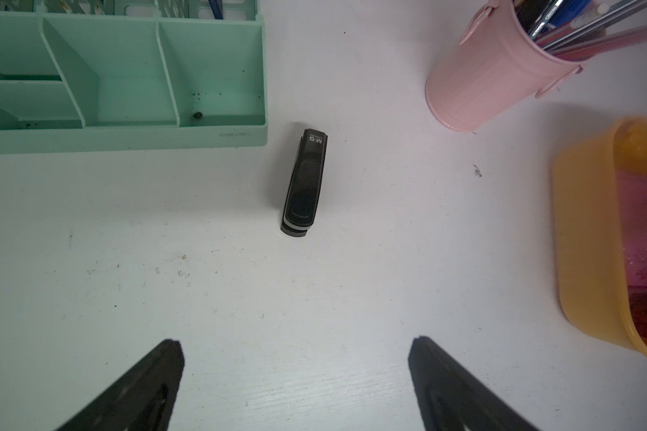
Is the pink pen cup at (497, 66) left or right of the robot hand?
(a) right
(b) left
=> a
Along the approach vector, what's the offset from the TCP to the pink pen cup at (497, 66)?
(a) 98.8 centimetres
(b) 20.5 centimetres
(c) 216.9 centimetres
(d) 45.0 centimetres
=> b
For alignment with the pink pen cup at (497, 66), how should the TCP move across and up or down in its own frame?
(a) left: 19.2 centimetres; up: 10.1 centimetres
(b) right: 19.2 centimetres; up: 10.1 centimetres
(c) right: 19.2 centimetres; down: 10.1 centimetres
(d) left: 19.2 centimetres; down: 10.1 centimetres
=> b
